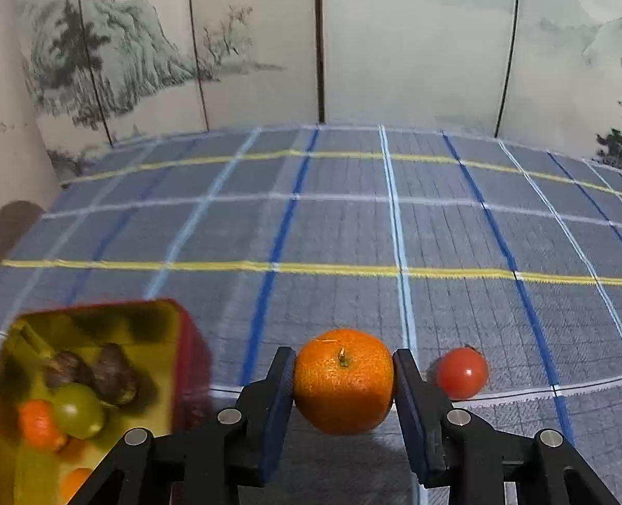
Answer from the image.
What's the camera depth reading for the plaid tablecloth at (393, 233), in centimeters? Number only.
28

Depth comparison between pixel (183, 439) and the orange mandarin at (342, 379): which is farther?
orange mandarin at (342, 379)

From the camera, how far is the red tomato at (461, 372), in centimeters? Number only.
15

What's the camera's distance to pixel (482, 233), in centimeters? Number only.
28

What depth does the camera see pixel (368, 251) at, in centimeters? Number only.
27

